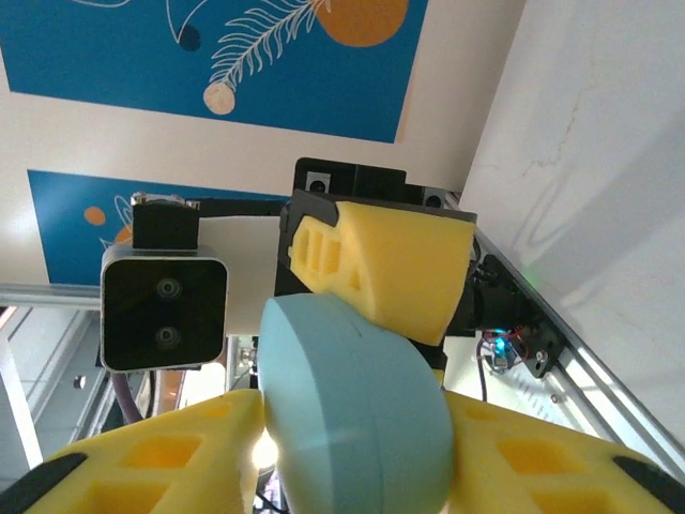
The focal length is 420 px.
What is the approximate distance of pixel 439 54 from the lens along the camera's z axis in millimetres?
687

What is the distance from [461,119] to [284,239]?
0.693m

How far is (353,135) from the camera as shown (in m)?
0.739

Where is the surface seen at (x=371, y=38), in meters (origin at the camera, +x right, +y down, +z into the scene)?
(0.050, -0.346, 0.661)

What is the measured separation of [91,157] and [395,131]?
0.518 meters

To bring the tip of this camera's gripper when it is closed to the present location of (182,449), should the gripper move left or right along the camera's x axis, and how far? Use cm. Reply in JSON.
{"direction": "left", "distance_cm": 2.8}

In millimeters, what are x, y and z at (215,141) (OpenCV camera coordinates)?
(-212, -195, 712)

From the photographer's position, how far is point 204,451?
65 mm

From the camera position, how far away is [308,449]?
7.0 centimetres

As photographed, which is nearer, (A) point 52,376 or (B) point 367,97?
(B) point 367,97

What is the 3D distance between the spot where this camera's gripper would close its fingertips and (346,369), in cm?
2.6

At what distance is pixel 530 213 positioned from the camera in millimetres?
570

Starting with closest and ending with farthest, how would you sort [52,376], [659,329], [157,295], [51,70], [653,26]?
[157,295] < [659,329] < [653,26] < [51,70] < [52,376]

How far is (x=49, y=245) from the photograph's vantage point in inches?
30.04

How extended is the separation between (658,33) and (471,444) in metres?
0.505

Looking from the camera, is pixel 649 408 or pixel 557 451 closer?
pixel 557 451

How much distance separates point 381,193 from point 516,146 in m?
0.533

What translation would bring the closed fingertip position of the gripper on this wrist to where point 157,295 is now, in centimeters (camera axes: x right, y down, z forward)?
(-6.4, -2.1, 4.9)

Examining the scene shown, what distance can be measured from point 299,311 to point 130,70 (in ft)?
2.298

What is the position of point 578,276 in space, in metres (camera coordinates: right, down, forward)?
(0.272, 0.023, 0.477)

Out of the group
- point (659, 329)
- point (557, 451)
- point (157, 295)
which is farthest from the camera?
point (659, 329)

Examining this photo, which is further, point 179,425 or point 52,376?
point 52,376

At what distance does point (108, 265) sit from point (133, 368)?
3.8 centimetres

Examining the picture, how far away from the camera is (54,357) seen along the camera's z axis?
4.078m

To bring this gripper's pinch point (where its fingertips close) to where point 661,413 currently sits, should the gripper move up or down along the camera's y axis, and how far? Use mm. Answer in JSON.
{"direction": "down", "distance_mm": 106}

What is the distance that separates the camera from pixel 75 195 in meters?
0.723

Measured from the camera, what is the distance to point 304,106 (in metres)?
0.702
